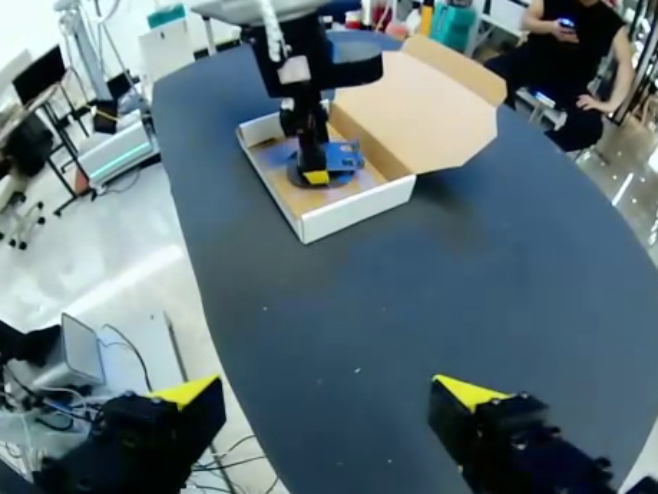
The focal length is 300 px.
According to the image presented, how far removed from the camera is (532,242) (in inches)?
12.88

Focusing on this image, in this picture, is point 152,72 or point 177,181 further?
point 152,72

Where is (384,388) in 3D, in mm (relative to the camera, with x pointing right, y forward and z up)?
(49, 234, -121)

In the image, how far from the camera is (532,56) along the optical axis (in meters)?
0.97

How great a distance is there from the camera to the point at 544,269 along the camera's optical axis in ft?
1.00

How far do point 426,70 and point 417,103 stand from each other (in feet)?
0.22

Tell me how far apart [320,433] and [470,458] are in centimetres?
17.3

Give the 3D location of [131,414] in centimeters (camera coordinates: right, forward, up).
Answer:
(-5.9, 6.5, -4.9)

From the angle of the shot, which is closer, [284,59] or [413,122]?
[284,59]

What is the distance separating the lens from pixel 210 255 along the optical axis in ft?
1.01

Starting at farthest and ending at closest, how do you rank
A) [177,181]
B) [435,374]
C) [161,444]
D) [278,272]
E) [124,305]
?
[124,305], [177,181], [278,272], [435,374], [161,444]

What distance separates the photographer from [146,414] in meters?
0.07

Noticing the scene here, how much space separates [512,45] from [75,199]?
426.2 centimetres

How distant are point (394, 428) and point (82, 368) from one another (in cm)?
100.4

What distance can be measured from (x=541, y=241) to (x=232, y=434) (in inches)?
36.43

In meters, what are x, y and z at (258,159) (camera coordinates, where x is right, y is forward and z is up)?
(-0.095, 0.392, 0.121)

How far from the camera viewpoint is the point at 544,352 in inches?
9.70

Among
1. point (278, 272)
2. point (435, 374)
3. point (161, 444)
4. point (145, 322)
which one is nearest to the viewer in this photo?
point (161, 444)

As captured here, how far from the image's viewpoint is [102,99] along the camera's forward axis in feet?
4.25

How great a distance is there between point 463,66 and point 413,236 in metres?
0.24

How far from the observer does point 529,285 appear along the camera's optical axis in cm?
29.2

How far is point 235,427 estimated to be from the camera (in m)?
0.77
